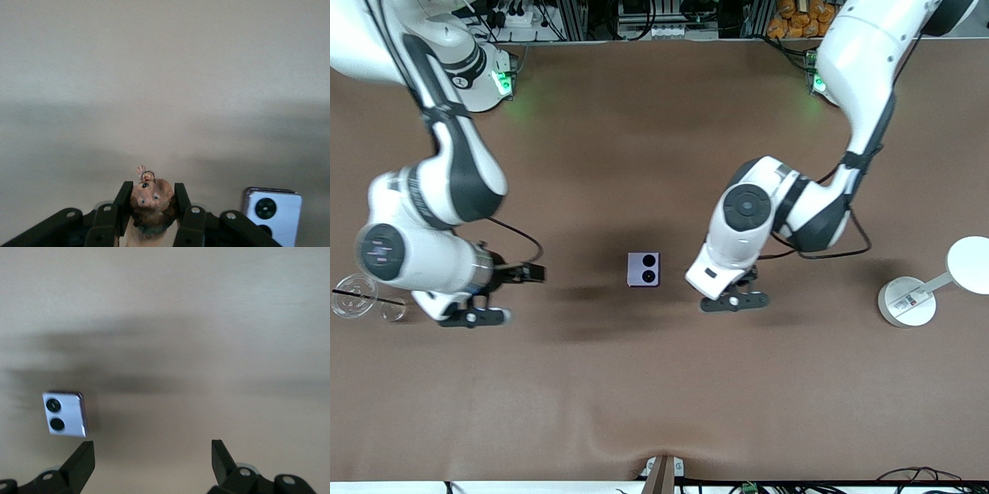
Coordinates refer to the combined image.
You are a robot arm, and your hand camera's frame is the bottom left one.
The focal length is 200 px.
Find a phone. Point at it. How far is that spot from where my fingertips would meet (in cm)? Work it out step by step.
Where the fingertips would meet: pixel (152, 443), depth ≈ 16.4 cm
Phone: pixel (64, 414), depth ≈ 37.0 cm
Forward = object depth - fingertip depth = 37.0 - 16.4 = 20.6 cm
Right of the fingertips ≈ -18.0 cm
Down from the fingertips ≈ 2.1 cm
Straight-line distance = sqrt(forward^2 + right^2 + down^2) = sqrt(20.6^2 + (-18.0)^2 + 2.1^2) = 27.4 cm
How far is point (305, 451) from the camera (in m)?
0.328
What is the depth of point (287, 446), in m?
0.330
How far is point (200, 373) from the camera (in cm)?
32.1
